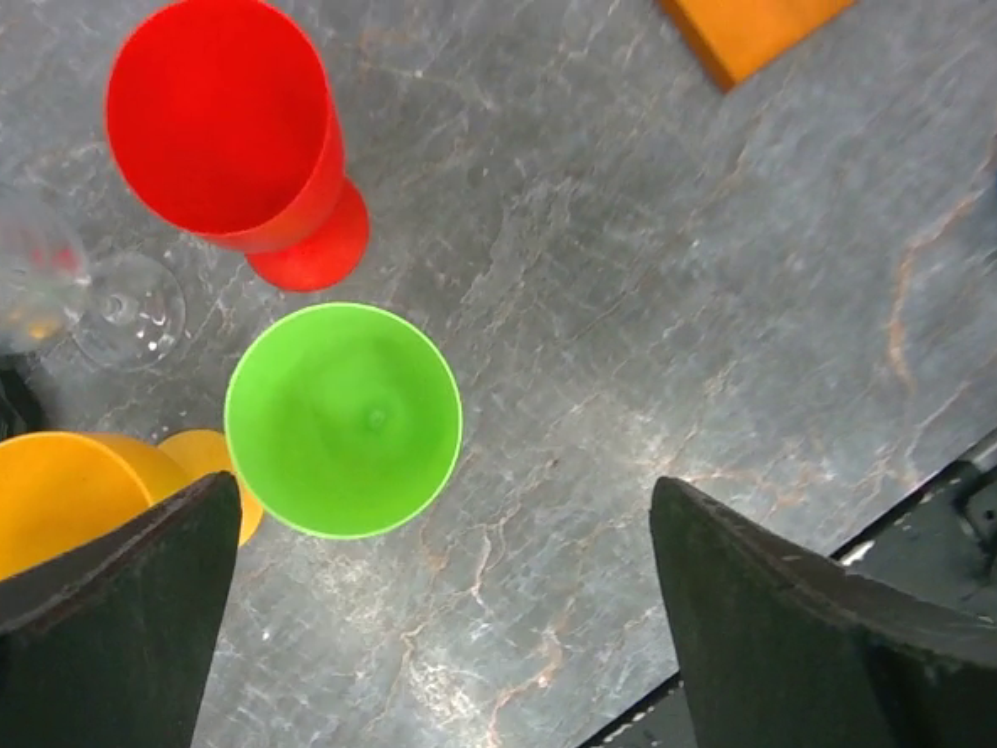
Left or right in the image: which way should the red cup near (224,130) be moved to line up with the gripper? right
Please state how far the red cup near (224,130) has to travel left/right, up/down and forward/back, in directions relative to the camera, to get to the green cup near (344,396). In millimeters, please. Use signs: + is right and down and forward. (47, 115, 33)
